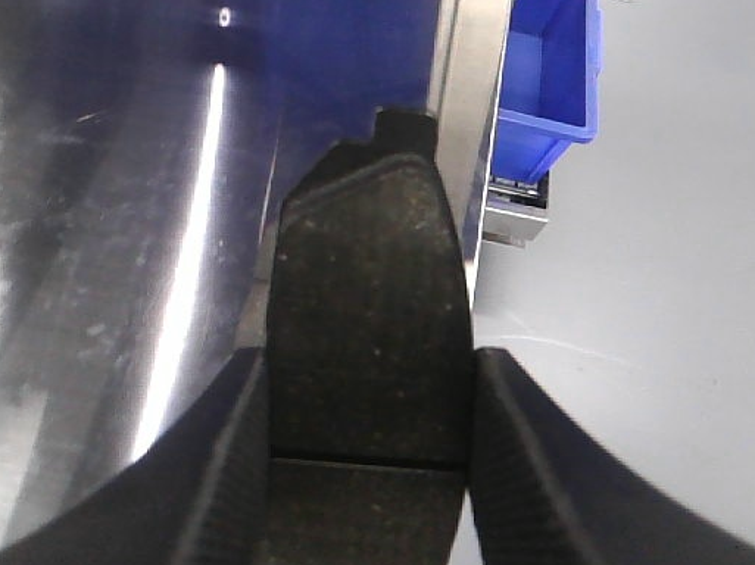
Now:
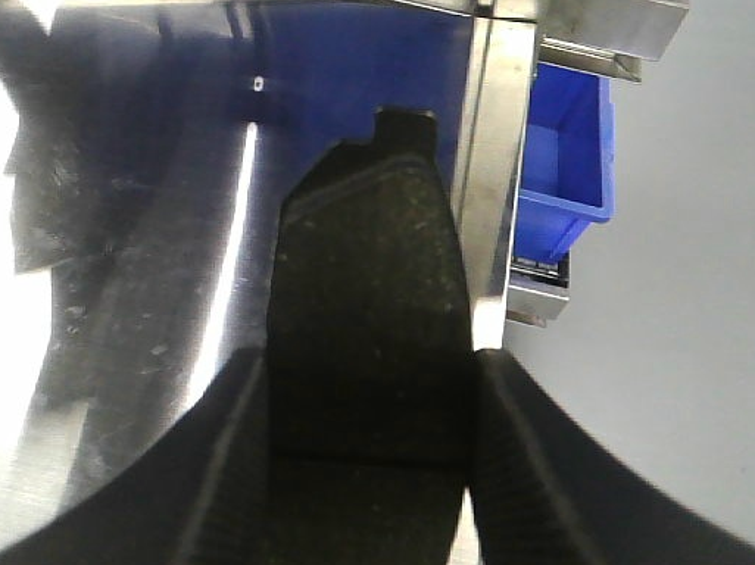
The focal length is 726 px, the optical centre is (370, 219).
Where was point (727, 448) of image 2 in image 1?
[702, 358]
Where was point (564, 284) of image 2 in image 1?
[543, 205]
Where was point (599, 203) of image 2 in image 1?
[582, 123]
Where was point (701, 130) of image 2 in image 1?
[689, 33]
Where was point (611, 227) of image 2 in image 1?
[594, 144]
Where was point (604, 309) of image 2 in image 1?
[584, 224]
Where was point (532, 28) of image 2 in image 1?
out of view
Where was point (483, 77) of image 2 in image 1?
[458, 3]
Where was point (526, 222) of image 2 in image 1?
[504, 142]
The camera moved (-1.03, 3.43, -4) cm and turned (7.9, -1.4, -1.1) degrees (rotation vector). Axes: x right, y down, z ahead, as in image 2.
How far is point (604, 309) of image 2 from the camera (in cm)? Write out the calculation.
Same point in image 1: (584, 224)
Lens distortion: small
Without the rotation = (584, 224) rotated by (-7.9, 1.4, 1.1) degrees = (605, 330)
Parallax in y = 330 − 309 = 21 px
Pixels from centre = 330 − 219 = 111 px
Depth = (focal length × move down − pixels from centre × move ahead) / parallax = (726 × 3.43 − 111 × (-4)) / 21 = (2490.18 − (-444)) / 21 = 2934.18 / 21 = 139.7 cm
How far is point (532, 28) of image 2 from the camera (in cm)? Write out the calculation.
Same point in image 1: out of view, so can't triangulate
Depth ≈ 65.7 cm
